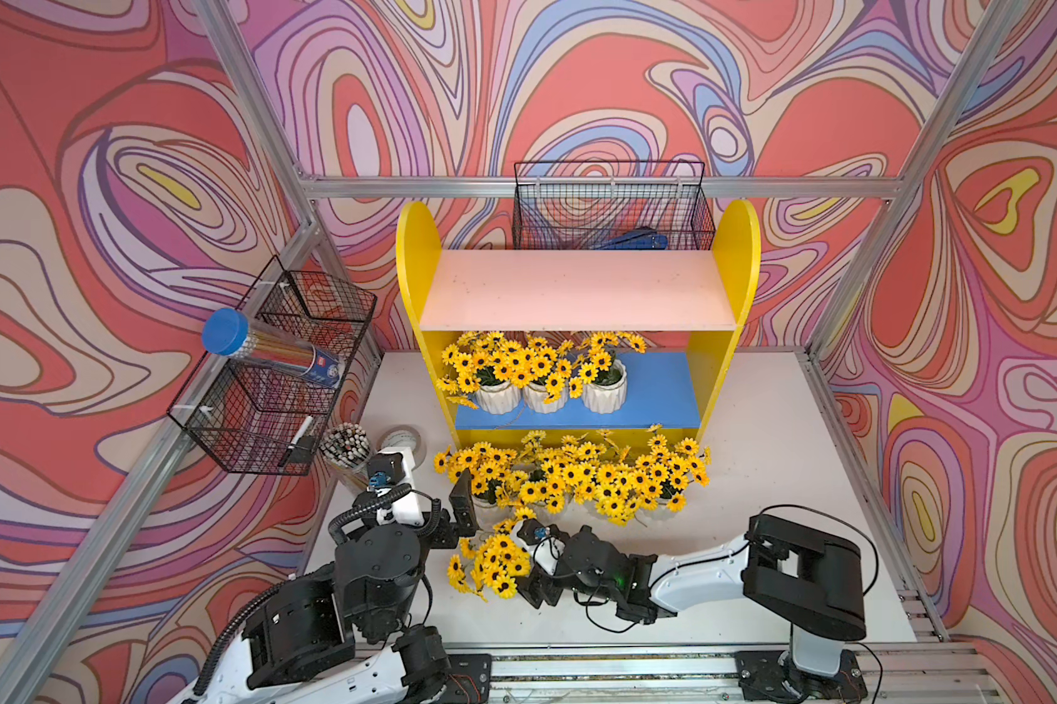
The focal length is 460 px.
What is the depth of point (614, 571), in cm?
63.7
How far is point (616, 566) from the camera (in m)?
0.64
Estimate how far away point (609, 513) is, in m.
0.81
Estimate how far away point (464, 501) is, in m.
0.55
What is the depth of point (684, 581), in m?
0.57
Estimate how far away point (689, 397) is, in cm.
95.1
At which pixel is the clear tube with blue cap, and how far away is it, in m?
(325, 366), 0.767 m
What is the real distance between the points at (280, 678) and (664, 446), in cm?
63.6
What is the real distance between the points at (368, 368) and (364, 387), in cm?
6.4
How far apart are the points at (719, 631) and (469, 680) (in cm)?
42.7
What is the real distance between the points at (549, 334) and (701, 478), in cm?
57.4
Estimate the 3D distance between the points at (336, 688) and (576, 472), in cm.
45.4
